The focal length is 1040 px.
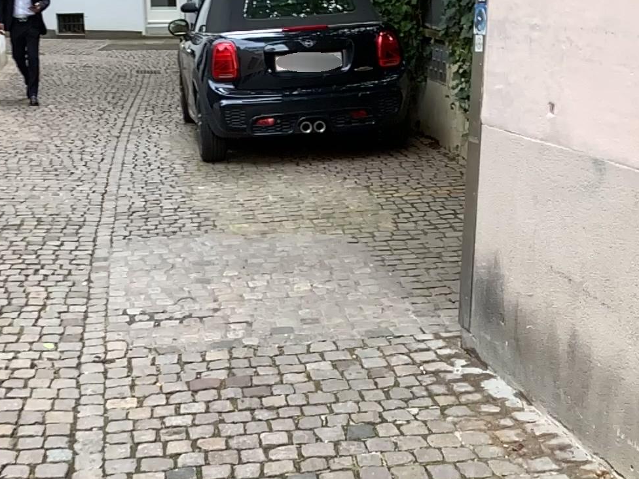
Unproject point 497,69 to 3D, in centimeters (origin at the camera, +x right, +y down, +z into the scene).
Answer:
(61, -59, 370)

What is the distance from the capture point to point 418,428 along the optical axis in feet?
11.3

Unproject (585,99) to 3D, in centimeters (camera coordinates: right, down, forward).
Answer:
(78, -41, 317)

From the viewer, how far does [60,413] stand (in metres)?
3.54

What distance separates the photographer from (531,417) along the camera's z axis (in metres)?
3.48

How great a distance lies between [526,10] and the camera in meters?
3.43

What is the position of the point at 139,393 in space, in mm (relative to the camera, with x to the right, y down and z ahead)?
(-651, 557, 3719)

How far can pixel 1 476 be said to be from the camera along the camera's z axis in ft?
10.1

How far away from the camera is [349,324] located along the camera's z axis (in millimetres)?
4450

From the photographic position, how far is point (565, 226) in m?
3.31

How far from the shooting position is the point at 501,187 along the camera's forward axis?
3716 mm

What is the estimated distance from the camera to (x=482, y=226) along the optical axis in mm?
3935
